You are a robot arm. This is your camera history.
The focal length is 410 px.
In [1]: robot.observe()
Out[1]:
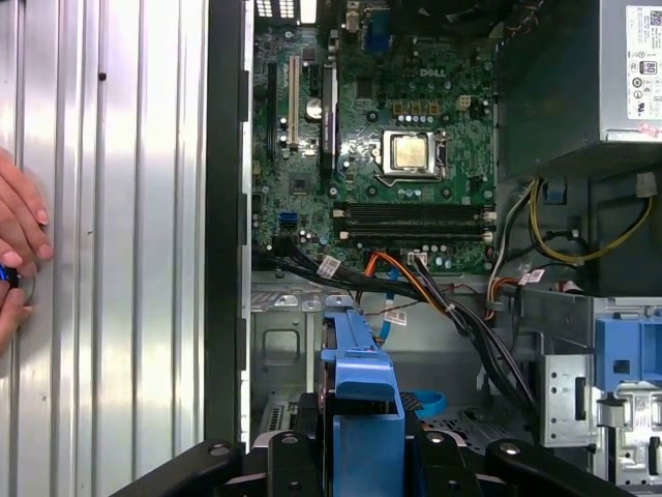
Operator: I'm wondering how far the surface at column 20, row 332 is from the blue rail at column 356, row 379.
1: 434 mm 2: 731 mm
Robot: 1: 434 mm
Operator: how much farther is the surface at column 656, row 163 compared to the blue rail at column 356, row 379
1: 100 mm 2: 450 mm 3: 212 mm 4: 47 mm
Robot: 3: 212 mm
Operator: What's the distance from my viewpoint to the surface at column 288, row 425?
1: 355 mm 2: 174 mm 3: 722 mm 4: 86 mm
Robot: 1: 355 mm
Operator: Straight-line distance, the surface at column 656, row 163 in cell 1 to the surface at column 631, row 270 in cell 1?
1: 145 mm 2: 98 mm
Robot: 2: 98 mm
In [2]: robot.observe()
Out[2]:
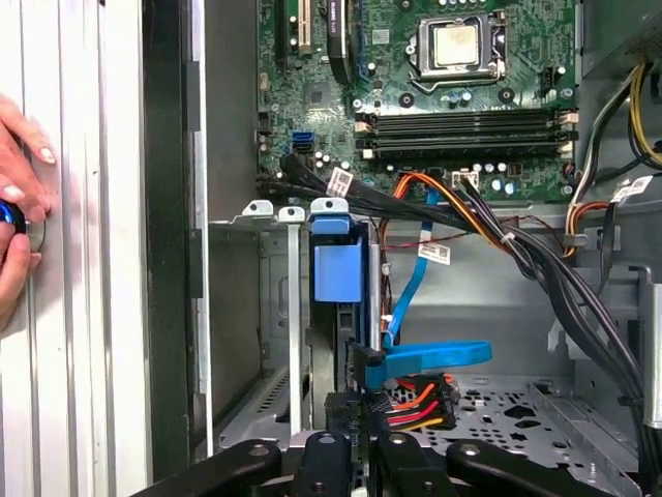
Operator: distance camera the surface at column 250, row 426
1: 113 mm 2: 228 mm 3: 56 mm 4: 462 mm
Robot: 2: 228 mm
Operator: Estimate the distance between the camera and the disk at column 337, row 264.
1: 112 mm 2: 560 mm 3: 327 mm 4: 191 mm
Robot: 4: 191 mm
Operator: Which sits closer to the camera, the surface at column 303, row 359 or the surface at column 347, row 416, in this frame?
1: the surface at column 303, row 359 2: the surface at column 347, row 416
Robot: 2: the surface at column 347, row 416
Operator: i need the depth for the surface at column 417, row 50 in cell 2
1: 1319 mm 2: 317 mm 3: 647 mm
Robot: 2: 317 mm
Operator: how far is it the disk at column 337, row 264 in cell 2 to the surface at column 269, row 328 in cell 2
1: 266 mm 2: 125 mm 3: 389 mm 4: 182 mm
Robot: 4: 182 mm
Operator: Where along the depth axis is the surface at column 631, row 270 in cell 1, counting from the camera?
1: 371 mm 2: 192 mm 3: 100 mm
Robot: 1: 371 mm
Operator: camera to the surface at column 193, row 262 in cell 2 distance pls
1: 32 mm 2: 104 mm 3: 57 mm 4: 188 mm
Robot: 4: 188 mm
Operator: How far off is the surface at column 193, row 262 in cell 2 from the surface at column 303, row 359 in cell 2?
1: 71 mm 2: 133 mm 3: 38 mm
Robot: 1: 71 mm
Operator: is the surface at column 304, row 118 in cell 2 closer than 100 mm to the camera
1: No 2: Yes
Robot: 1: No
